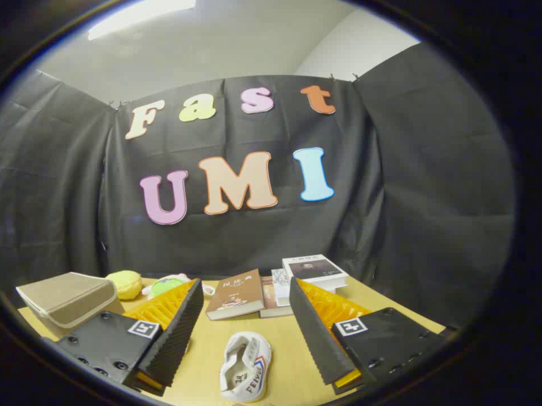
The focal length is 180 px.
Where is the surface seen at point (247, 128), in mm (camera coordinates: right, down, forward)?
(-120, -478, 948)

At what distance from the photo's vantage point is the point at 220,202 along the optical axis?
0.912 m

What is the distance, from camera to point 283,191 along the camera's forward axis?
0.933 meters

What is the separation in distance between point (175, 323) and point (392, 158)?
98.8 cm

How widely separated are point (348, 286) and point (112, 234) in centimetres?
126.3

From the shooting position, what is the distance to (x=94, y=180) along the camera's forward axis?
768 millimetres

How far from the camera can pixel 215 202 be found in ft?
2.988

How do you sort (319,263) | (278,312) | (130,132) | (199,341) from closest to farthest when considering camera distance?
(199,341)
(278,312)
(319,263)
(130,132)

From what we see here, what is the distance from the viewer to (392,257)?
0.743 m

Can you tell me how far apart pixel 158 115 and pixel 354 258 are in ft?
5.050

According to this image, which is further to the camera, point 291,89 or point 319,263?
point 291,89

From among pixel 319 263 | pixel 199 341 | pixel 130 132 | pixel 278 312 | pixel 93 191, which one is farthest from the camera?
pixel 130 132

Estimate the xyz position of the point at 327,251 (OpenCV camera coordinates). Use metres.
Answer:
(0.288, 0.271, 0.868)

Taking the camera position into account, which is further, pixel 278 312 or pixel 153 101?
pixel 153 101

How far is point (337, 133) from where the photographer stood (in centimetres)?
91.6

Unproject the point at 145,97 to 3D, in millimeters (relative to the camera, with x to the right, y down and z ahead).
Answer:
(-922, -967, 950)

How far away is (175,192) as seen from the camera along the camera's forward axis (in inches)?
35.48

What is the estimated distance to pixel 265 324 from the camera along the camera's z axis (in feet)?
1.268

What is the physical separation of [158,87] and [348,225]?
1739 mm

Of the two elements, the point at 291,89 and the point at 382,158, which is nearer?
the point at 382,158

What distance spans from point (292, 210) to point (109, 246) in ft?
3.698

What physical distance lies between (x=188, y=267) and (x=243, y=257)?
1.018 feet

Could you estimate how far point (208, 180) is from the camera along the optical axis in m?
0.917
